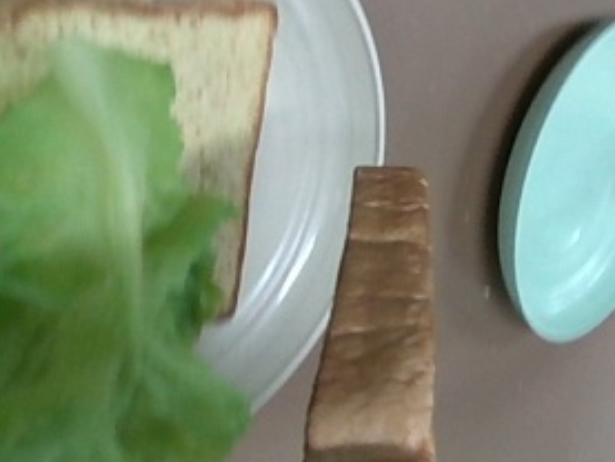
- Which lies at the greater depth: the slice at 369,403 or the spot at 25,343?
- The spot at 25,343
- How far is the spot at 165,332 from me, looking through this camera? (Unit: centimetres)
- 26.7 centimetres
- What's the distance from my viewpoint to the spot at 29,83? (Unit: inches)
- 9.0 inches
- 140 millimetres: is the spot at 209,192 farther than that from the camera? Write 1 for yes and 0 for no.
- 1
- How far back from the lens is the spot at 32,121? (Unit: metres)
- 0.228 metres
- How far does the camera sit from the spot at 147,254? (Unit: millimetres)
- 259 millimetres
